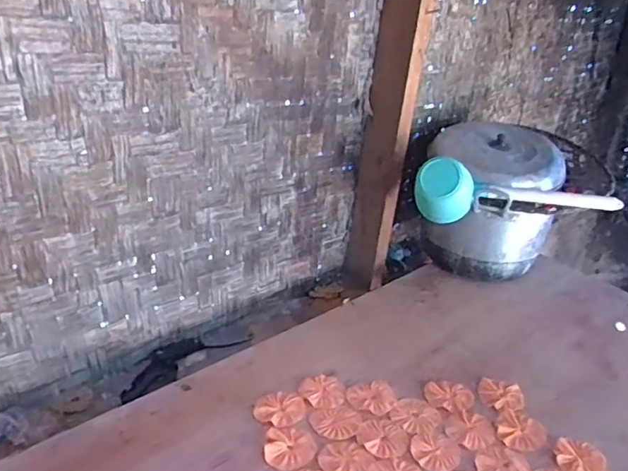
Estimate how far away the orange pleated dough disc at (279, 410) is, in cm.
81.8
